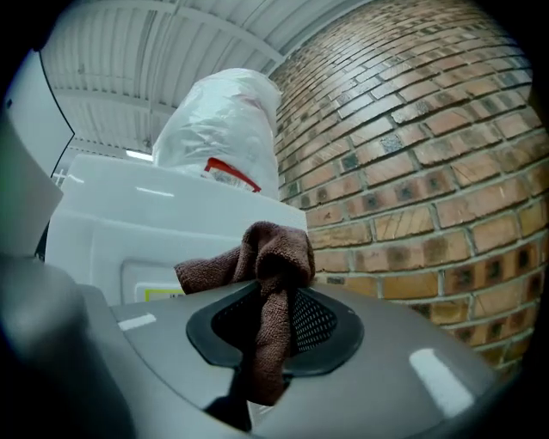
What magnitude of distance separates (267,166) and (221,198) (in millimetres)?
127

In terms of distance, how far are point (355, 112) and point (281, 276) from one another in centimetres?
45.8

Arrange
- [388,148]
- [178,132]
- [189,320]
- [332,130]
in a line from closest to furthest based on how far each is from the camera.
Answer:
[189,320]
[178,132]
[388,148]
[332,130]

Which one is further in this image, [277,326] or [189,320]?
[277,326]

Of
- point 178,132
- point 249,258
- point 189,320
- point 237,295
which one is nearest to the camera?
point 189,320

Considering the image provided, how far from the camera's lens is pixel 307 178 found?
392 millimetres

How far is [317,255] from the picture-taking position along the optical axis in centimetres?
32.7

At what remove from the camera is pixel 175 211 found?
8.6 centimetres

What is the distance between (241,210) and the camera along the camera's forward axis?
0.126m

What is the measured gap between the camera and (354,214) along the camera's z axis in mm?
267

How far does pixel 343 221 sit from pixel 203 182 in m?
0.293

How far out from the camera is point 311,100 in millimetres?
415

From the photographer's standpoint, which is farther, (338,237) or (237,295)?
(338,237)

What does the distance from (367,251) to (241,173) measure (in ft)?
0.928

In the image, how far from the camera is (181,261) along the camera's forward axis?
0.083m

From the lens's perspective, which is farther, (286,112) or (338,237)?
(286,112)

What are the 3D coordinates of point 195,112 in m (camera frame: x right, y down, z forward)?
(-0.123, -0.164, 0.148)

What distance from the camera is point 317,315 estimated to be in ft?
0.214

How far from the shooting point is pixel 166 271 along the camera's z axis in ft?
0.244

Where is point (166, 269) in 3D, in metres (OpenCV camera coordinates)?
(-0.077, 0.036, 0.075)

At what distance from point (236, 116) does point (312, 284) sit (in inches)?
9.73

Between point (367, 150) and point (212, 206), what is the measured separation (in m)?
0.349

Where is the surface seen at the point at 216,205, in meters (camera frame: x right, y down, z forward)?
(-0.052, -0.012, 0.110)
